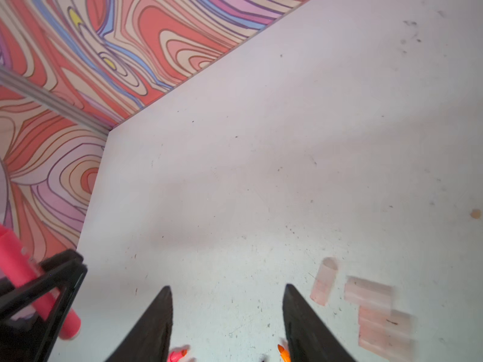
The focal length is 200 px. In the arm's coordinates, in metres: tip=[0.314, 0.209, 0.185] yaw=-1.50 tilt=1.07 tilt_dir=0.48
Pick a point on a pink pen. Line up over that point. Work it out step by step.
Pink pen: at (1, 243)
Where the gripper would land: (314, 290)
Gap right in the image ~ -0.124 m
Gap up in the image ~ 0.028 m
Image right, in the arm's axes = (cos(yaw), sin(yaw)) = (cos(-1.50), sin(-1.50)) = (0.071, -0.997)
Image up, in the arm's axes = (-sin(yaw), cos(yaw)) = (0.997, 0.071)
Move = gap right * image right + gap up * image up = -0.124 * (0.071, -0.997) + 0.028 * (0.997, 0.071) = (0.019, 0.126) m
New position = tip + move = (0.314, 0.209) + (0.019, 0.126) = (0.333, 0.335) m
Length of the move = sqrt(0.019**2 + 0.126**2) = 0.127 m
Lined up to begin with (within 0.02 m)? 0.127 >= 0.02, so no
